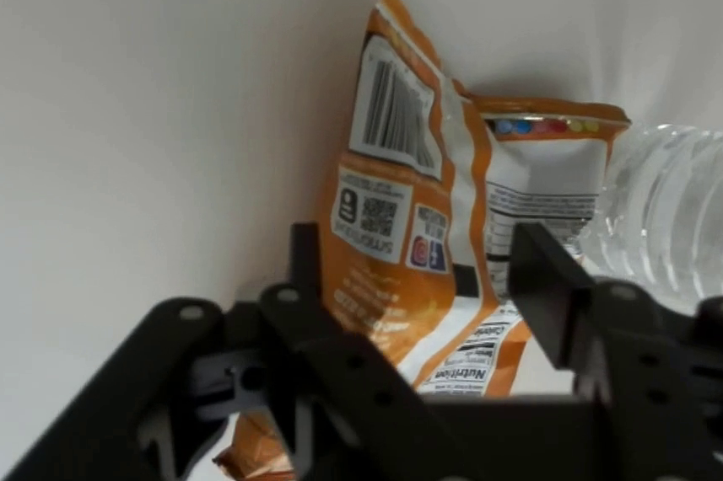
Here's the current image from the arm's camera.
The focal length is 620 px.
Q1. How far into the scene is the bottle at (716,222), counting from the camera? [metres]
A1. That's 0.196 metres.

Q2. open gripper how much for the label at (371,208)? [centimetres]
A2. Best guess: 2.0 centimetres.

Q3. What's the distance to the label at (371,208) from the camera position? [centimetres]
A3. That's 16.1 centimetres.

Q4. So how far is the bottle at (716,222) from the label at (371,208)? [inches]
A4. About 4.6 inches apart.

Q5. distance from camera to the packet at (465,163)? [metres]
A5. The camera is 0.188 metres from the packet at (465,163).

